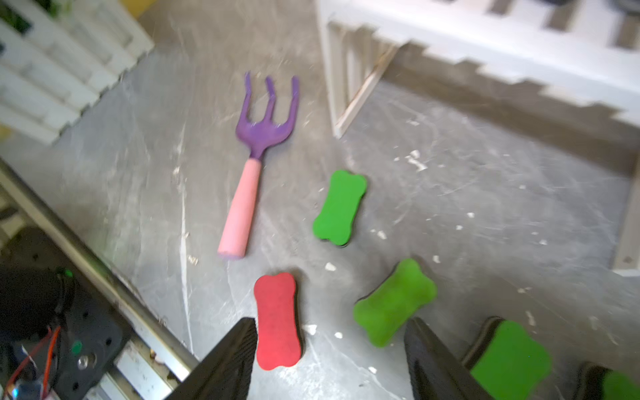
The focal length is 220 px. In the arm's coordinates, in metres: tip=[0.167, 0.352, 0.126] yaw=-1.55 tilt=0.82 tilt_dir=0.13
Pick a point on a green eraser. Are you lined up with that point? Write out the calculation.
Green eraser: pixel (381, 313)
Spot straight below the gripper: (342, 307)
Error right in the image: about 0.033 m
Error up in the image: about -0.002 m
Image right, in the arm's axes = (cos(yaw), sin(yaw)) = (cos(-1.55), sin(-1.55)) = (0.021, -1.000)
Image up, in the arm's axes = (-sin(yaw), cos(yaw)) = (1.000, 0.021)
Move = error right * image right + error up * image up = 0.033 * (0.021, -1.000) + (-0.002) * (1.000, 0.021) = (-0.001, -0.033) m
Target = tip + move = (0.167, 0.352) + (-0.001, -0.033) = (0.166, 0.319) m
Distance to move = sqrt((-0.001)^2 + (-0.033)^2) = 0.033 m
Lined up (within 0.02 m)? 0.033 >= 0.02, so no
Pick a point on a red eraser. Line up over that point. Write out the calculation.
Red eraser: pixel (278, 352)
Spot straight below the gripper: (342, 307)
Error right in the image: about -0.054 m
Error up in the image: about -0.032 m
Image right, in the arm's axes = (cos(yaw), sin(yaw)) = (cos(-1.55), sin(-1.55)) = (0.021, -1.000)
Image up, in the arm's axes = (-sin(yaw), cos(yaw)) = (1.000, 0.021)
Move = error right * image right + error up * image up = -0.054 * (0.021, -1.000) + (-0.032) * (1.000, 0.021) = (-0.033, 0.053) m
Target = tip + move = (0.167, 0.352) + (-0.033, 0.053) = (0.134, 0.405) m
Distance to move = sqrt((-0.033)^2 + 0.053^2) = 0.062 m
Lined up to begin with (within 0.02 m)? 0.062 >= 0.02, so no
